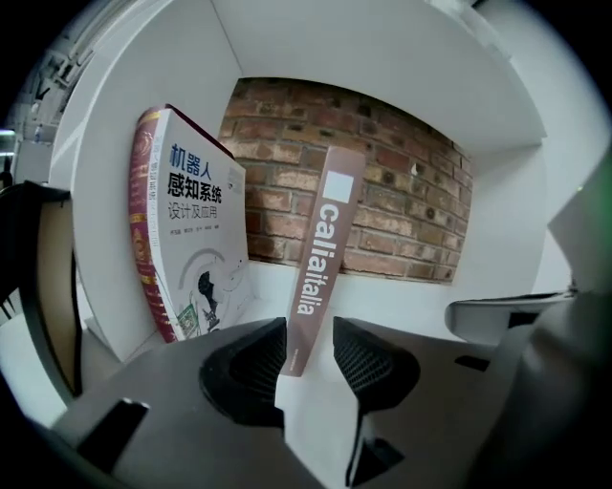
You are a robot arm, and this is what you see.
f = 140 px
I need to know if the white book at (x=191, y=248) is closer than 0.27 meters to the camera. True or false?

true

what is distance between the white book at (x=191, y=248) and the brick wall at (x=391, y=215)
Answer in metres.

0.425

Looking at this photo, what's the depth of the spot at (x=251, y=226), in metres?

0.344

depth from camera for the brick wall at (x=391, y=215)
Answer in metres.

0.355

In this picture, how far from the camera is the spot at (x=202, y=274), in metres?

0.143

Checking: how far is the spot at (x=407, y=317) from my camera right now, in metres?

0.295

Does the spot at (x=251, y=280) fall at a range of less than 0.2 meters from the camera? True or false?

false

